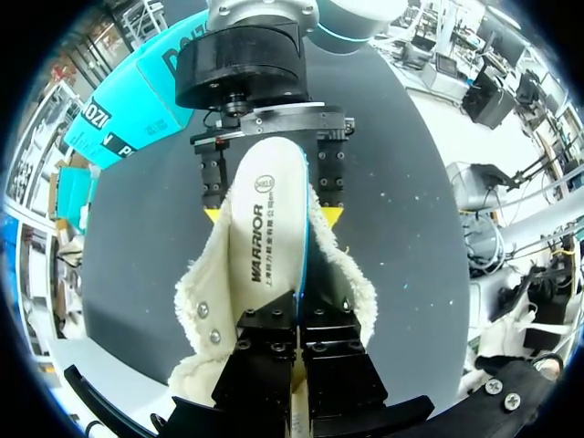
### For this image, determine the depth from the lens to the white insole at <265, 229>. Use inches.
4.6 inches

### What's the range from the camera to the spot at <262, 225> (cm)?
11.9 centimeters

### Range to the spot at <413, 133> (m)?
0.215 meters

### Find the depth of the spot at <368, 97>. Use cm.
23.7 centimeters

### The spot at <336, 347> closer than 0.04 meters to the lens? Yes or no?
no

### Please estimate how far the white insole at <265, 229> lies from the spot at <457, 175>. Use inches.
38.2 inches

